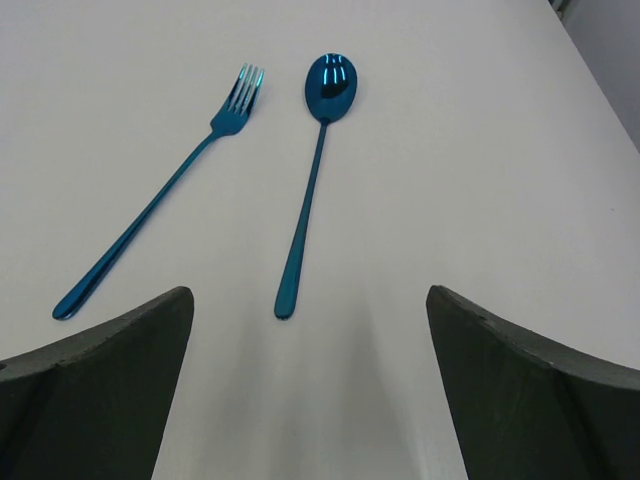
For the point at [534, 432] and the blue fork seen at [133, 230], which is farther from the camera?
the blue fork seen at [133, 230]
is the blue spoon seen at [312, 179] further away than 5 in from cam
yes
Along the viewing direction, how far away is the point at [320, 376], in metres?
0.204 m
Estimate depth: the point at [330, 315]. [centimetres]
22.2 cm
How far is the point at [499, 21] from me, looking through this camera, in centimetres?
38.4 cm
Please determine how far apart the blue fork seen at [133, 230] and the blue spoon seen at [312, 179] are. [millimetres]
118 mm
